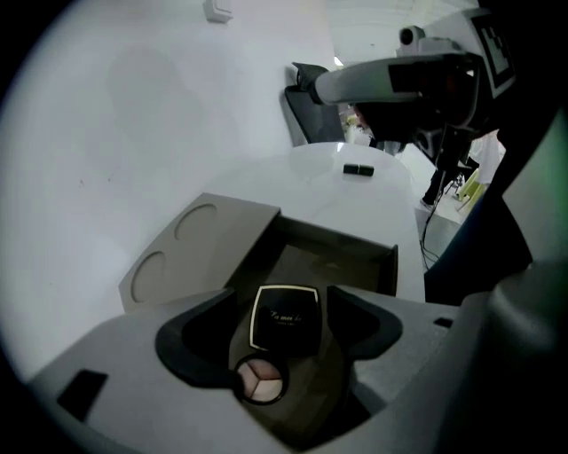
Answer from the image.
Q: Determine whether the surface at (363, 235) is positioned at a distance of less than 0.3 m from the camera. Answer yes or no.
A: Yes.
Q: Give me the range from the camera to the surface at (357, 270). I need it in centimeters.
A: Around 15.4 cm.
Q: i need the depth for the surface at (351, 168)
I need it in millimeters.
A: Around 286 mm.
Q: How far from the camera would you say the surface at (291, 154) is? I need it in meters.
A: Around 0.445 m.
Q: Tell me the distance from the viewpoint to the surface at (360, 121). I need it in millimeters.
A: Around 109 mm.
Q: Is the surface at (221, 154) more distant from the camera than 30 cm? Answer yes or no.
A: Yes.
